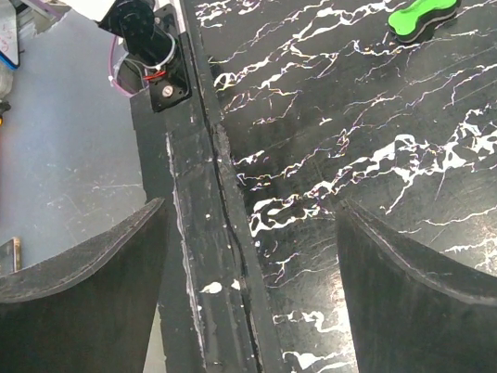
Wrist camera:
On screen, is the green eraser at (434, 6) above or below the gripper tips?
above
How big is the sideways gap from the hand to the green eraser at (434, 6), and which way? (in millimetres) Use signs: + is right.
215
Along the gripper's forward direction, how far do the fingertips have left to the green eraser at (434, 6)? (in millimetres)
335
